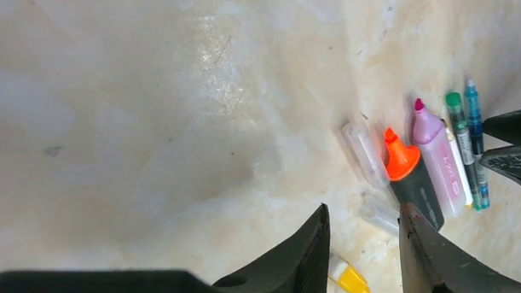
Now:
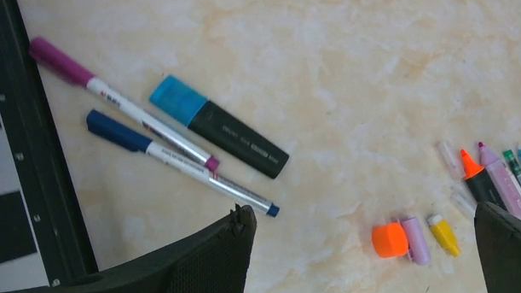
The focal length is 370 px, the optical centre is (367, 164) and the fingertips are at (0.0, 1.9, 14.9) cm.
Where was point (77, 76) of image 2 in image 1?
out of view
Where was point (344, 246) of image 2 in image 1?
out of view
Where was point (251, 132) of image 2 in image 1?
out of view
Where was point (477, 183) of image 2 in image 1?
[406, 184]
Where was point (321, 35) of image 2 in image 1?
out of view
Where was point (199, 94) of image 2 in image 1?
out of view
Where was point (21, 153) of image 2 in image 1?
out of view
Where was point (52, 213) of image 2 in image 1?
out of view
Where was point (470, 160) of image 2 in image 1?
[400, 145]
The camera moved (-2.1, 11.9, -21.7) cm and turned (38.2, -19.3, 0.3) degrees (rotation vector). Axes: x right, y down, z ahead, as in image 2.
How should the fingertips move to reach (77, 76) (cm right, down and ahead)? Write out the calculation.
In image 1: out of view, so can't triangulate
Depth ≈ 24.6 cm
Right of the camera ≈ -19.6 cm
Down from the camera ≈ -5.9 cm
From the fingertips = (right, down, depth) - fingertips = (-19.6, -5.9, 24.6) - (0.0, 1.9, 14.9) = (-19.6, -7.8, 9.7) cm
Between the fingers? no
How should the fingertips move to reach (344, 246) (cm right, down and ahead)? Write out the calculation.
In image 1: out of view, so can't triangulate
Depth ≈ 30.1 cm
Right of the camera = (x - centre x) · depth / focal length = (344 - 367) · 30.1 / 370 = -1.9 cm
Down from the camera = (y - centre y) · depth / focal length = (246 - 164) · 30.1 / 370 = 6.7 cm
From the fingertips = (right, down, depth) - fingertips = (-1.9, 6.7, 30.1) - (0.0, 1.9, 14.9) = (-1.9, 4.8, 15.2) cm
Between the fingers? no
